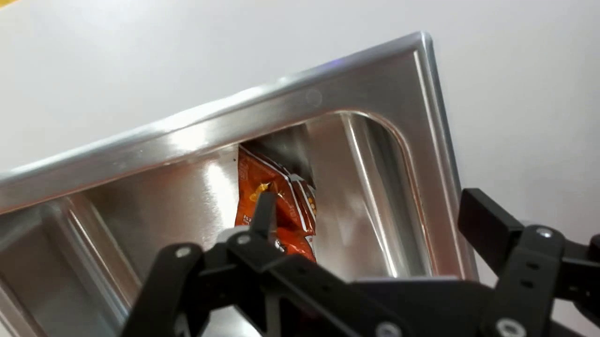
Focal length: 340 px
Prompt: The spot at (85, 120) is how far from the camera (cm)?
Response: It's roughly 27.1 cm from the lens.

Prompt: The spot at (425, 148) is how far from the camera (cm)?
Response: It's roughly 24.7 cm from the lens.

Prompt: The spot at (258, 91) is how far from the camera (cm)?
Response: It's roughly 24.7 cm from the lens.

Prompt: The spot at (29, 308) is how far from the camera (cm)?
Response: It's roughly 35.7 cm from the lens.

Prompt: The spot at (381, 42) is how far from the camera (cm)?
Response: It's roughly 23.0 cm from the lens.

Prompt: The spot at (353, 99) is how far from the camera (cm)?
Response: It's roughly 24.0 cm from the lens.

